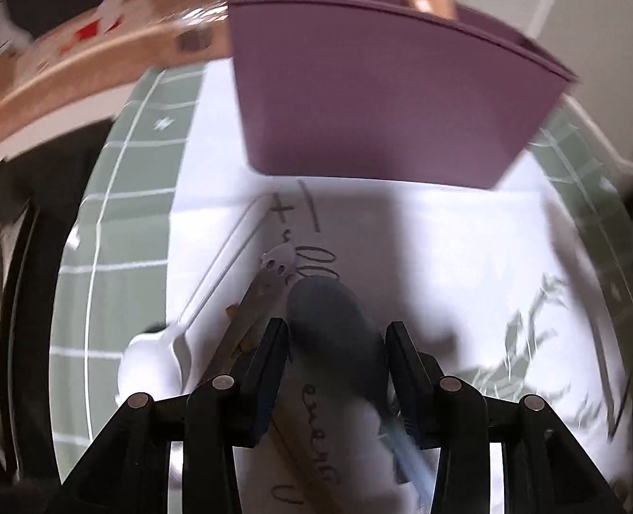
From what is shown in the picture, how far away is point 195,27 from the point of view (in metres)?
0.19

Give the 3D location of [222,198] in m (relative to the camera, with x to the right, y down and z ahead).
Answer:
(-0.053, -0.032, 0.156)

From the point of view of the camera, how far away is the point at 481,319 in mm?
133

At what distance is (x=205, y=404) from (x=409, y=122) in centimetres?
14.0

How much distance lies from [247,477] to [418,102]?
7.11 inches

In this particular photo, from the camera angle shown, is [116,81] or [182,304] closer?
[182,304]

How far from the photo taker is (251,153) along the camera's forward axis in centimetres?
14.6

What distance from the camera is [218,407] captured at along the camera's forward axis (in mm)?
68

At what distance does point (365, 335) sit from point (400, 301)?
0.03 metres

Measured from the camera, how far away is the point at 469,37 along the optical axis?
0.258 feet

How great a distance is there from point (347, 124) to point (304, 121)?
2.0 centimetres

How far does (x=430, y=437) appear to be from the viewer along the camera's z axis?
0.06 meters

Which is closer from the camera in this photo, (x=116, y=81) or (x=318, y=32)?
(x=318, y=32)

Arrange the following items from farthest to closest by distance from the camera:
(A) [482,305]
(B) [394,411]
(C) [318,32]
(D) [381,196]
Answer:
1. (D) [381,196]
2. (A) [482,305]
3. (B) [394,411]
4. (C) [318,32]

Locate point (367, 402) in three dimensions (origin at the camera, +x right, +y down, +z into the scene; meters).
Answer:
(0.021, 0.062, 0.111)

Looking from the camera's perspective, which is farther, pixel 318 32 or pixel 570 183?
pixel 570 183

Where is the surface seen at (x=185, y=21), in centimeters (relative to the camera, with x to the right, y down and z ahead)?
(-12.8, -21.8, 18.6)

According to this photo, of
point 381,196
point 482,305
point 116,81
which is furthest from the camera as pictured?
point 116,81

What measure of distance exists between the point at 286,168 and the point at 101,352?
14.0cm

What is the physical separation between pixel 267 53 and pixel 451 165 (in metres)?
0.12

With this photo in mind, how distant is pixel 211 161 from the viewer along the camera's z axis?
0.552 feet

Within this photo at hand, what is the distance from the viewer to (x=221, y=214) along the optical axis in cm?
15.1

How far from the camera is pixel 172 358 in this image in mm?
112
